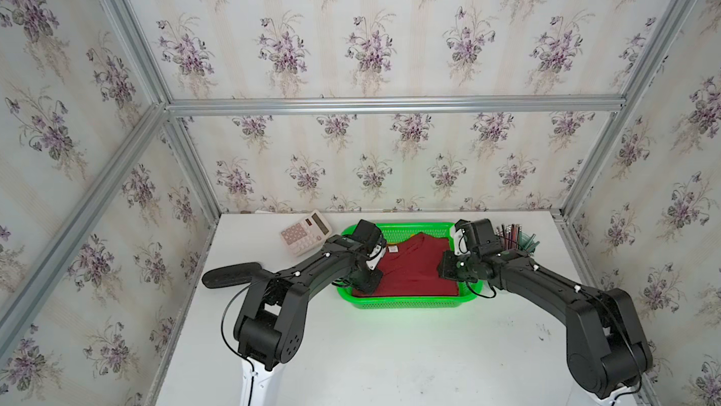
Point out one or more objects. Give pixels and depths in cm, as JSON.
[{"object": "black oval case", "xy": [227, 275], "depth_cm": 103.2}]
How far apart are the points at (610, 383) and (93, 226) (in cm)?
90.4
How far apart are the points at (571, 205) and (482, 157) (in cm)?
36.5
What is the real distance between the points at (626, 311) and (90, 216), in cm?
91.1
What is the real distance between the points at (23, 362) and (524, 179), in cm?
126.5
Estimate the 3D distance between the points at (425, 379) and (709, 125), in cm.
81.7
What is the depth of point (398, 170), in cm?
116.8
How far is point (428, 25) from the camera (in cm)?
85.3
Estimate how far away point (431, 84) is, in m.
0.961
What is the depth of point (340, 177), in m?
1.170
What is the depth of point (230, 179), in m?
1.178
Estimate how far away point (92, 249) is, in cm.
74.9
